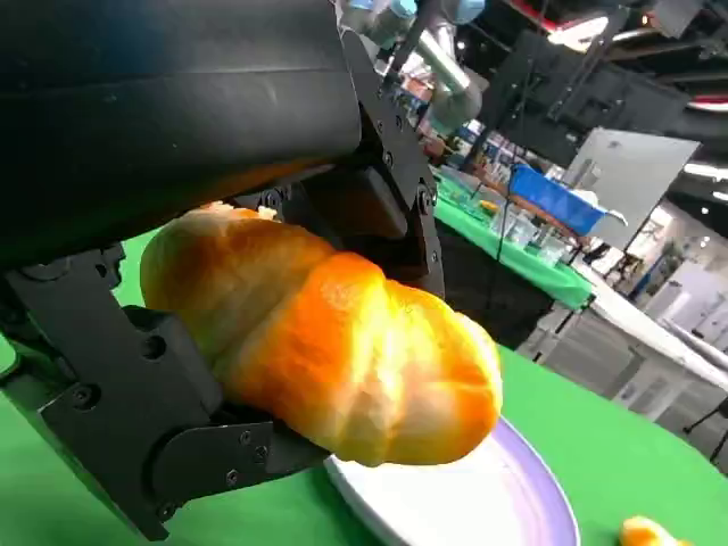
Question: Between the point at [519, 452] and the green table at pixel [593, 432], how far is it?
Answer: 223 millimeters

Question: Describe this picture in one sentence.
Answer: A black robotic gripper holds a golden-brown bread roll near a white plate on a green surface, with a cluttered indoor workspace behind it.

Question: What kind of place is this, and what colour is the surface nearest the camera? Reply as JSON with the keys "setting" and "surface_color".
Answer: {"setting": "large indoor workspace", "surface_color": "green"}

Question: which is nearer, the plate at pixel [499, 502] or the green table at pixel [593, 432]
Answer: the plate

